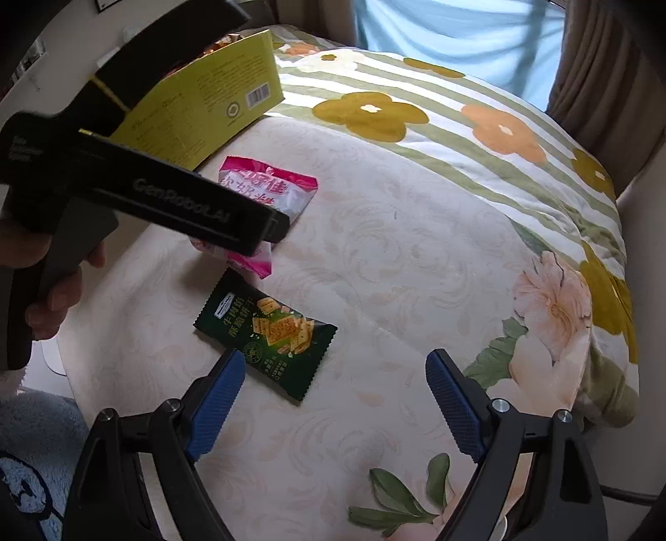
Q1. checking depth order, the spot at x=391, y=222 or the spot at x=420, y=417 nearer the camera?
A1. spot at x=420, y=417

Q2. farther from camera: the spot at x=482, y=395 or the spot at x=340, y=401?
A2. spot at x=340, y=401

Q3. Find the real distance, not the image one, between the spot at x=391, y=222 and the spot at x=420, y=417. (in centimetres) Digits only.
A3. 15.2

Q4. Tell me the depth offset from the spot at x=190, y=200 to the spot at x=262, y=429. (in centimetres) Digits only.
A4. 8.5

